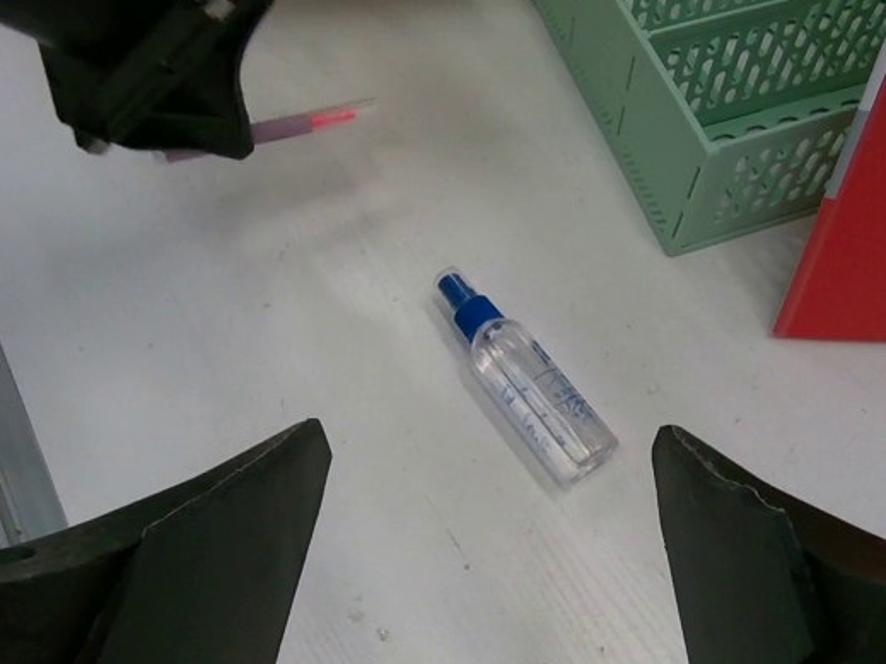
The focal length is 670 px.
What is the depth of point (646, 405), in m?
0.354
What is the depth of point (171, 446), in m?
0.343
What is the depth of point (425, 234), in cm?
39.8
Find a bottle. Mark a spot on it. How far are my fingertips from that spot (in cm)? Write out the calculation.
Where the fingertips would meet: pixel (489, 441), depth: about 14.9 cm
Bottle: pixel (553, 417), depth: about 33.3 cm
Ahead = object depth - fingertip depth = 33.3 - 14.9 = 18.4 cm
Right of the fingertips: about 2.4 cm
Down from the fingertips: about 0.8 cm
Total distance = sqrt(ahead^2 + right^2 + down^2) = sqrt(18.4^2 + 2.4^2 + 0.8^2) = 18.6 cm
